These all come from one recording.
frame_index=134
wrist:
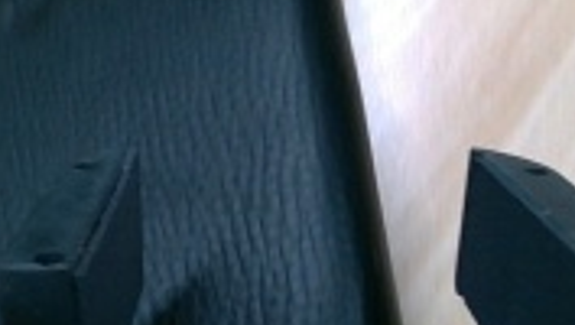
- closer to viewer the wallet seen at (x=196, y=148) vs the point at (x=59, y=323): the point at (x=59, y=323)
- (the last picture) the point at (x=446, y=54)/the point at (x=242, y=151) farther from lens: the point at (x=446, y=54)
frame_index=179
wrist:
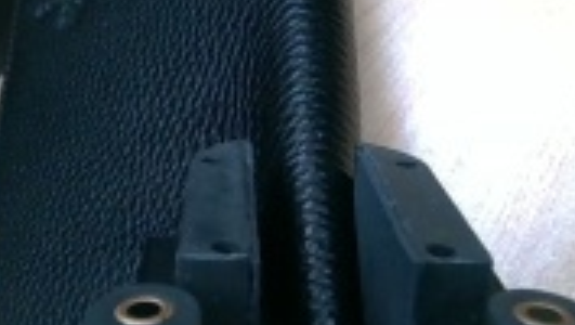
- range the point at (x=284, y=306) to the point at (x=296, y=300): 0.2 cm
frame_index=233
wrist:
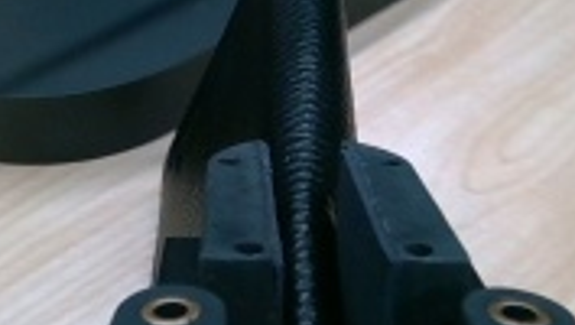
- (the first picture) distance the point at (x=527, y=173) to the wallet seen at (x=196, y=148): 6.1 cm
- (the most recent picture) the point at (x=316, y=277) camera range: 10.0 cm
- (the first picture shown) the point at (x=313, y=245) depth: 11.8 cm
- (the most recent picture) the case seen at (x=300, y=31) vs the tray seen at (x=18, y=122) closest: the case
